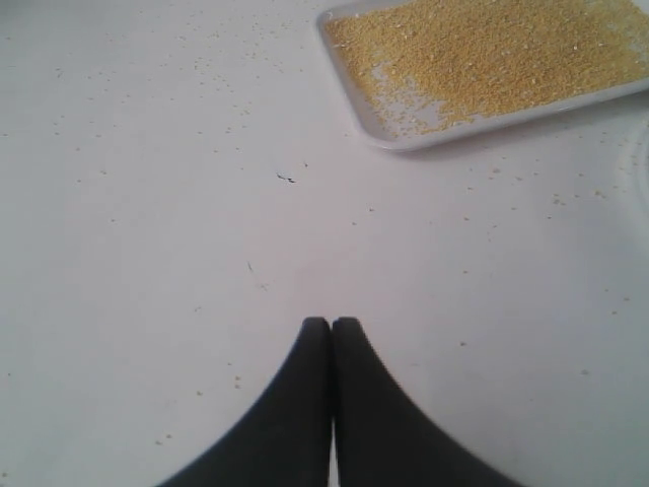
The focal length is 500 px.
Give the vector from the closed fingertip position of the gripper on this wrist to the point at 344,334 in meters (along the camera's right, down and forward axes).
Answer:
(0.003, -0.008, -0.015)

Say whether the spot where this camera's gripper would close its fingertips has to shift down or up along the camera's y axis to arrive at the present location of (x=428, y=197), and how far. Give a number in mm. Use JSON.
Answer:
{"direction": "up", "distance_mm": 45}

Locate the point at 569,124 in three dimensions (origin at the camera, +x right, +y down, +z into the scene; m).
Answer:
(0.154, -0.060, 0.316)

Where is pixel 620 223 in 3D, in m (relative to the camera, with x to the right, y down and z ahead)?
(0.154, 0.002, 0.263)

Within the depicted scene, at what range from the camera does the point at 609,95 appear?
12.41 inches

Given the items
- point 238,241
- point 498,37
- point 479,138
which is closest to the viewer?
point 238,241

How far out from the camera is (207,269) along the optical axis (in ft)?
0.898

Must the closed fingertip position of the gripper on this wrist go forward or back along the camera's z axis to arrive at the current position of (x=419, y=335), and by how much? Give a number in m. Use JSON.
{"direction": "forward", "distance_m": 0.114}

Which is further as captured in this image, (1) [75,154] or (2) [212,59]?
(2) [212,59]

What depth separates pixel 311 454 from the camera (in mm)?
66

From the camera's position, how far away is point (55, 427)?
22.6 centimetres

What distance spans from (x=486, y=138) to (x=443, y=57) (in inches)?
3.38

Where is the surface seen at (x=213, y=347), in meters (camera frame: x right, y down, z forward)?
(-0.053, 0.061, 0.243)

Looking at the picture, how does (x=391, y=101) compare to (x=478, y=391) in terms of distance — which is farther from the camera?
(x=391, y=101)

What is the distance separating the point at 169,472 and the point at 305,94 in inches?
10.26

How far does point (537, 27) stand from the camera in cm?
37.5

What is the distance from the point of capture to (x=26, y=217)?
31.8 cm

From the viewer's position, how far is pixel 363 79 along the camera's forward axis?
0.368 m

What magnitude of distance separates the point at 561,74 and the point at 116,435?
1.109ft

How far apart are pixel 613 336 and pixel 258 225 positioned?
186 mm

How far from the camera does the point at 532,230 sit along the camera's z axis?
266mm

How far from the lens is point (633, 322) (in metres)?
0.226

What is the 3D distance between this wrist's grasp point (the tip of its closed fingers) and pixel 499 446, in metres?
0.120

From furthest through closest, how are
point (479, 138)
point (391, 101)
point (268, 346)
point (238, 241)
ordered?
1. point (391, 101)
2. point (479, 138)
3. point (238, 241)
4. point (268, 346)

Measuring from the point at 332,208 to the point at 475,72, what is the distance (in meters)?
0.152

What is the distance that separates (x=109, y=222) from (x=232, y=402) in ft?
0.480

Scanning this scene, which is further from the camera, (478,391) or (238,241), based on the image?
(238,241)
